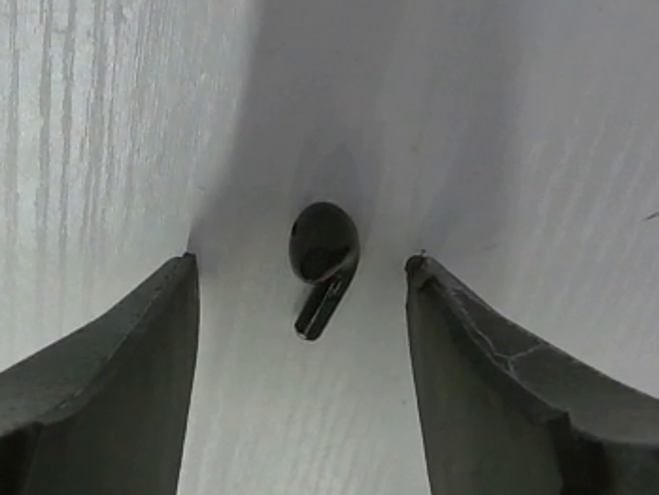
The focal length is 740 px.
I'd like the distance from the camera to the surface at (65, 386). Answer in a sentence.
The distance between the camera and the surface at (65, 386) comes out to 8.4 centimetres.
What's farther from the viewpoint: the surface at (457, 6) or the surface at (48, 286)? Answer in a sentence.
Between the surface at (457, 6) and the surface at (48, 286), the greater distance from the camera belongs to the surface at (48, 286).
Between the surface at (21, 331) and the surface at (601, 87), what's closest to the camera? Answer in a sentence.
In the depth comparison of the surface at (21, 331) and the surface at (601, 87), the closer one is the surface at (601, 87).
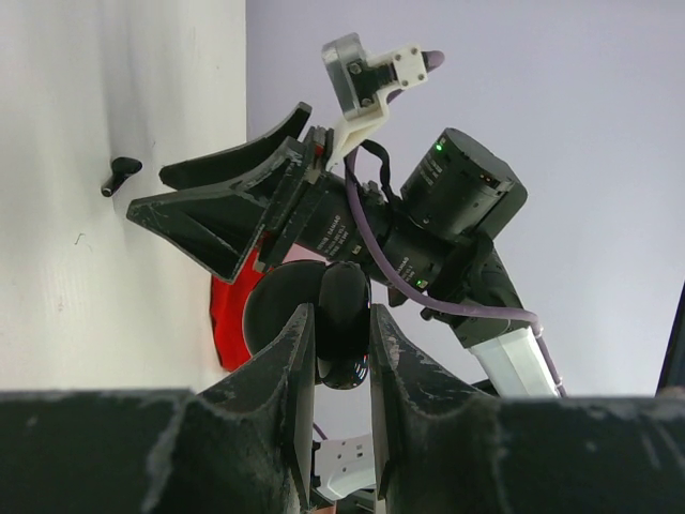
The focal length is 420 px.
I'd like the distance from the camera to the surface at (481, 103). Answer in a sentence.
The distance between the camera and the surface at (481, 103) comes out to 75.9 centimetres.
What's farther from the viewpoint: the surface at (274, 375) or the surface at (524, 154)? Answer in a sentence.
Between the surface at (274, 375) and the surface at (524, 154), the greater distance from the camera belongs to the surface at (524, 154).
Between the surface at (298, 40) and the surface at (47, 153), what's closest to the camera? Answer in a sentence.
In the depth comparison of the surface at (298, 40) and the surface at (47, 153), the closer one is the surface at (47, 153).
